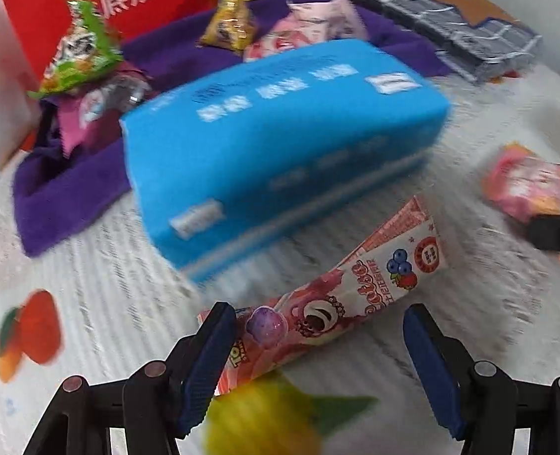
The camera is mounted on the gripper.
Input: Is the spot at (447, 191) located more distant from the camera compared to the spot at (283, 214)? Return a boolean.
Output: true
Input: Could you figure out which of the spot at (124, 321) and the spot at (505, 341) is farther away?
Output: the spot at (124, 321)
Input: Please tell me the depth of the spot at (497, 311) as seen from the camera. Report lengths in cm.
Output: 11.8 centimeters
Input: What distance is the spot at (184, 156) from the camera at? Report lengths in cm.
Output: 11.5 centimeters
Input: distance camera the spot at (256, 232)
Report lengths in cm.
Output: 13.6 centimeters
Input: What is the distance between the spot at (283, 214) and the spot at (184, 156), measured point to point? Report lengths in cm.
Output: 4.9 centimeters
